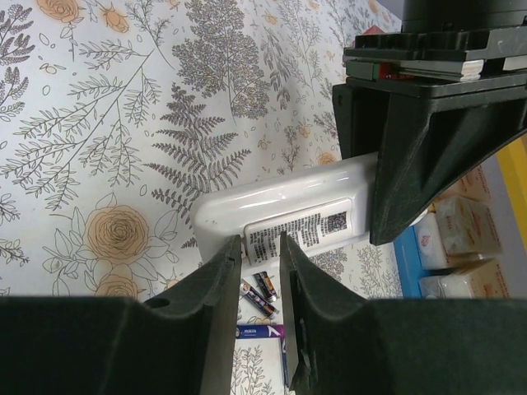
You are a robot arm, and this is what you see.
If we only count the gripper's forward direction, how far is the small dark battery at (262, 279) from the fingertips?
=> Still 1.5 inches.
